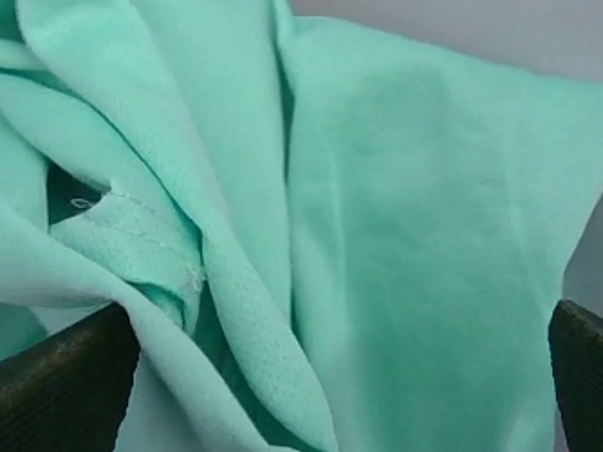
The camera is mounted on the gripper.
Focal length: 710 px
Which is the far one, the spot at pixel (535, 254) or the spot at pixel (40, 132)?
The spot at pixel (535, 254).
Which is the far one, the spot at pixel (58, 131) or the spot at pixel (482, 49)?
The spot at pixel (482, 49).
Which is the far one, the spot at pixel (490, 40) or the spot at pixel (538, 353)?
The spot at pixel (490, 40).
Along the viewing direction, how far away is the spot at pixel (425, 393)?
About 0.195m.
